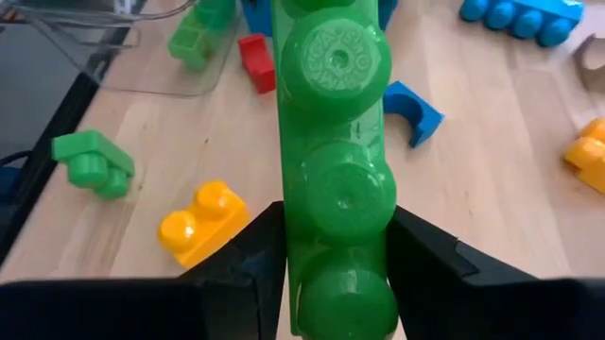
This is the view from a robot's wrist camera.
I'm checking: point [308, 212] further than 5 centimeters from the camera?
(A) No
(B) Yes

B

For this image, is point [574, 149] less than 40 centimeters away from the camera?
(A) No
(B) Yes

B

What's the camera depth reading for point [586, 60]?
(A) 60 centimeters
(B) 35 centimeters
(C) 177 centimeters
(D) 103 centimeters

B

Depth estimate for point [353, 89], please.
(A) 4 centimeters
(B) 13 centimeters
(C) 7 centimeters
(D) 24 centimeters

C

Say which is nearer to the lens: point [76, 190] or point [309, 76].
(A) point [309, 76]
(B) point [76, 190]

A

What's the 3D distance point [332, 210] to point [574, 149]?
(A) 16 centimeters
(B) 8 centimeters
(C) 32 centimeters

C

